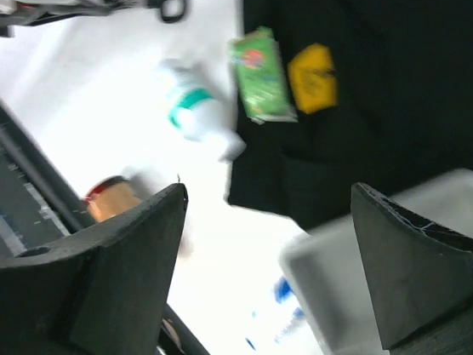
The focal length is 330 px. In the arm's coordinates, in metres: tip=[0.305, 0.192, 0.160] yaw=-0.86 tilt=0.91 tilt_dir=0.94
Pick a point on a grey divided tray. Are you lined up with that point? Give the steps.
Grey divided tray: at (321, 267)
Going straight down, the gripper lands at: (308, 172)
Gap right in the image ≈ 0.011 m
Gap up in the image ≈ -0.072 m
Image right, in the arm's axes = (cos(yaw), sin(yaw)) = (cos(-0.86), sin(-0.86)) = (0.652, -0.758)
Image up, in the arm's axes = (-sin(yaw), cos(yaw)) = (0.758, 0.652)
Move = gap right × image right + gap up × image up = 0.011 × (0.652, -0.758) + (-0.072) × (0.758, 0.652) = (-0.047, -0.055) m
New position = tip + move = (0.305, 0.192) + (-0.047, -0.055) = (0.258, 0.137) m
Distance to move = √((-0.047)² + (-0.055)²) = 0.072 m
Lined up (within 0.02 m)? 0.072 ≥ 0.02, so no
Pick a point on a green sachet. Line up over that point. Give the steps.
Green sachet: at (253, 53)
Going straight down, the gripper lands at: (308, 172)
Gap right in the image ≈ -0.042 m
Gap up in the image ≈ 0.093 m
Image right, in the arm's axes = (cos(yaw), sin(yaw)) = (cos(-0.86), sin(-0.86)) = (0.652, -0.758)
Image up, in the arm's axes = (-sin(yaw), cos(yaw)) = (0.758, 0.652)
Move = gap right × image right + gap up × image up = -0.042 × (0.652, -0.758) + 0.093 × (0.758, 0.652) = (0.043, 0.092) m
New position = tip + move = (0.305, 0.192) + (0.043, 0.092) = (0.348, 0.284) m
Distance to move = √(0.043² + 0.092²) = 0.102 m
Lined up before moving (within 0.02 m)? 0.102 ≥ 0.02, so no
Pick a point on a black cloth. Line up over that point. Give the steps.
Black cloth: at (428, 29)
Going straight down, the gripper lands at: (308, 172)
Gap right in the image ≈ 0.084 m
Gap up in the image ≈ 0.104 m
Image right, in the arm's axes = (cos(yaw), sin(yaw)) = (cos(-0.86), sin(-0.86)) = (0.652, -0.758)
Image up, in the arm's axes = (-sin(yaw), cos(yaw)) = (0.758, 0.652)
Move = gap right × image right + gap up × image up = 0.084 × (0.652, -0.758) + 0.104 × (0.758, 0.652) = (0.134, 0.004) m
New position = tip + move = (0.305, 0.192) + (0.134, 0.004) = (0.439, 0.196) m
Distance to move = √(0.134² + 0.004²) = 0.134 m
Lined up before moving (within 0.02 m)? 0.134 ≥ 0.02, so no
